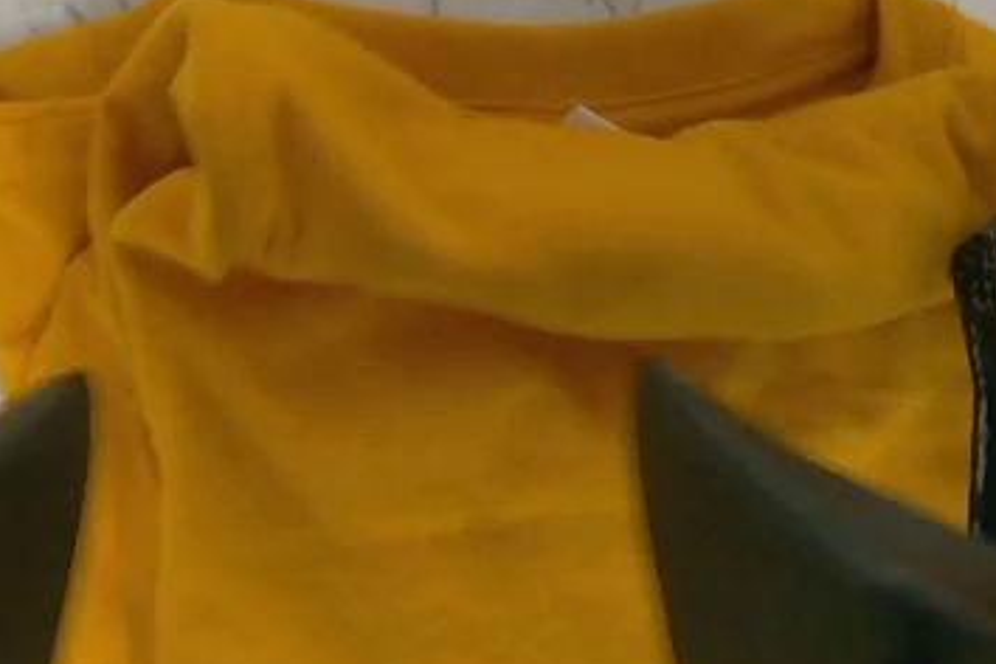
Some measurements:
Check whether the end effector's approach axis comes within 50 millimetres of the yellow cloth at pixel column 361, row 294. yes
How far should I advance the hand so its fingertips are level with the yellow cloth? approximately 37 millimetres
